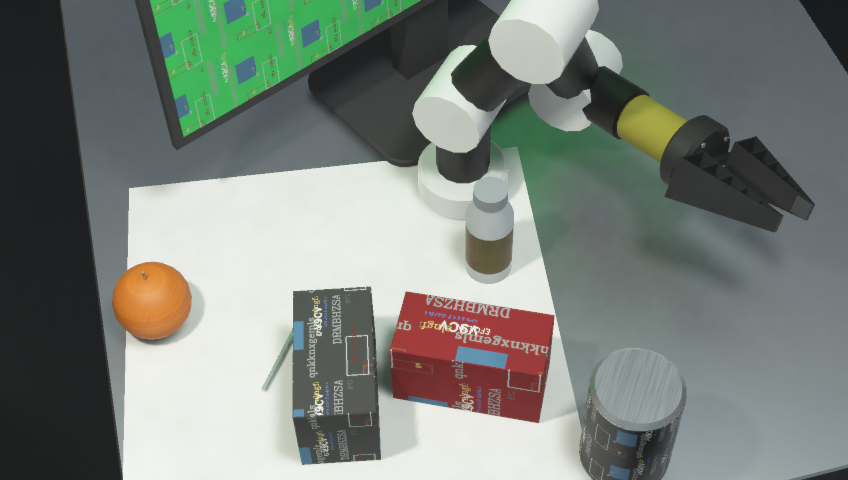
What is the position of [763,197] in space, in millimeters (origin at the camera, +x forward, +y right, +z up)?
(1112, 293, 37)

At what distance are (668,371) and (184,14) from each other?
1.573ft

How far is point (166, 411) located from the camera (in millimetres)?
1102

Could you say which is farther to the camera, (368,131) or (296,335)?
(368,131)

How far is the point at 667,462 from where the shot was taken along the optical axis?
1032mm

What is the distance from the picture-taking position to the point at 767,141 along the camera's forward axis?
4.202 feet

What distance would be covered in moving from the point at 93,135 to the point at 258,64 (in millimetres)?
252

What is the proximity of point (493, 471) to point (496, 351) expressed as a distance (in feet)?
0.334

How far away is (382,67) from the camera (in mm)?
1339

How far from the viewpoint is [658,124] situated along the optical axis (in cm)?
112.7

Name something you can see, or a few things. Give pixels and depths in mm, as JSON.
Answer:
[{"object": "bottle", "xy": [489, 232], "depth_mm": 1118}, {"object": "can", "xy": [631, 416], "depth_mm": 964}]

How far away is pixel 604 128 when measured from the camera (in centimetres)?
116.9

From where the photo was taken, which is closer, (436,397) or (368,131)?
(436,397)

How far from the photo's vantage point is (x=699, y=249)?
119.9 centimetres

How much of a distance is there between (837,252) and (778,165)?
0.432 feet

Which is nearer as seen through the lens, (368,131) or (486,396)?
(486,396)

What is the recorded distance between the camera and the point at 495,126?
1301 millimetres

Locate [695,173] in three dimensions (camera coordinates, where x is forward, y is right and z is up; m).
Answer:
(1.067, 0.225, 0.055)
